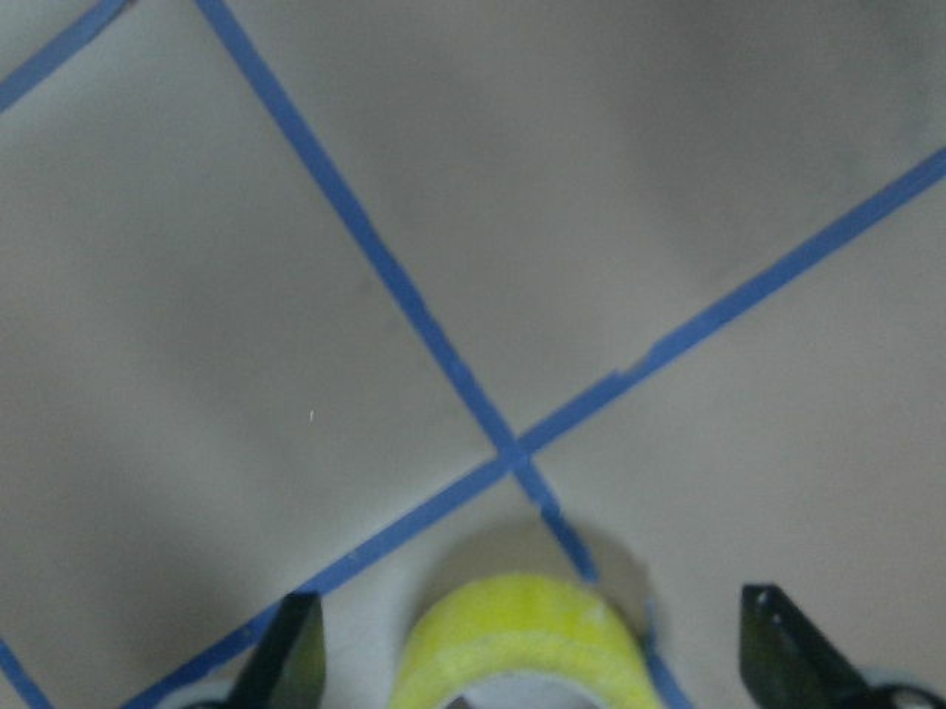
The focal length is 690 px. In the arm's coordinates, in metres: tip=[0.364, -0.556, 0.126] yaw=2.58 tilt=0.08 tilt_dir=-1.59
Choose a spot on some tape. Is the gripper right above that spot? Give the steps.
Tape: pixel (525, 637)
Spot straight below the gripper: (519, 482)
Error right in the image ≈ 0.001 m
Error up in the image ≈ -0.048 m
Image right, in the arm's axes = (cos(yaw), sin(yaw)) = (cos(2.58), sin(2.58)) = (-0.846, 0.533)
Image up, in the arm's axes = (-sin(yaw), cos(yaw)) = (-0.533, -0.846)
Move = error right × image right + error up × image up = 0.001 × (-0.846, 0.533) + (-0.048) × (-0.533, -0.846) = (0.025, 0.041) m
New position = tip + move = (0.364, -0.556) + (0.025, 0.041) = (0.389, -0.515) m
Distance to move = √(0.025² + 0.041²) = 0.048 m
Lined up (within 0.02 m)? 0.048 ≥ 0.02, so no
